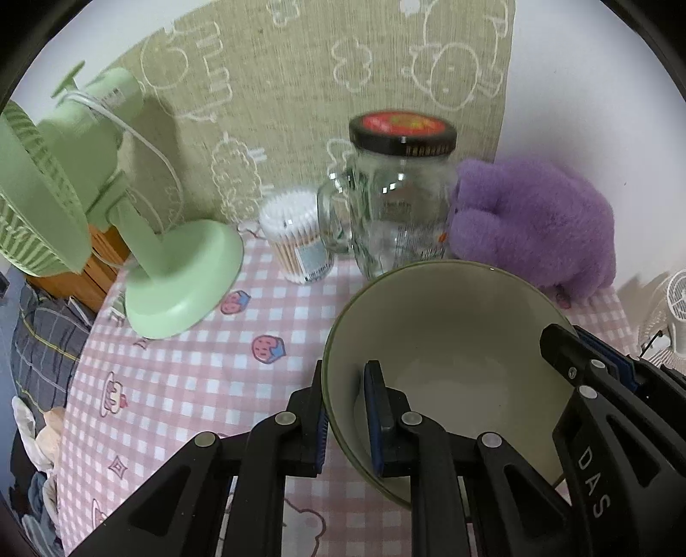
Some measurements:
Question: depth from camera for the pink checked tablecloth at (193, 377)
Report lengths in cm. Format: JSON
Answer: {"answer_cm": 19.9}

Question: Which has the larger distance to the camera, the red-and-black lid at (404, 133) or the green desk fan at (129, 240)? Format: JSON
Answer: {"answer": "green desk fan"}

Question: Point (147, 243) and the red-and-black lid at (404, 133): distance in cm? Format: JSON
Answer: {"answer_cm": 26.0}

Question: Give the depth of point (147, 243) relative to the camera. Report lengths in cm. Format: JSON
Answer: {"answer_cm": 21.5}

Question: How far apart, point to point, are the green desk fan at (129, 240) and the pink checked tablecloth at (193, 377) in cm? Format: JSON
Answer: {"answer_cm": 15.6}

Question: Which one is closer up, point (467, 111) or point (308, 414)? Format: JSON
Answer: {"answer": "point (308, 414)"}

Question: Estimate depth: point (192, 163). Report lengths in cm. Format: JSON
Answer: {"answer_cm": 24.6}

Question: What's the length of the vector from point (192, 163) to point (308, 414) in cm? Format: JSON
Answer: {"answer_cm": 31.1}

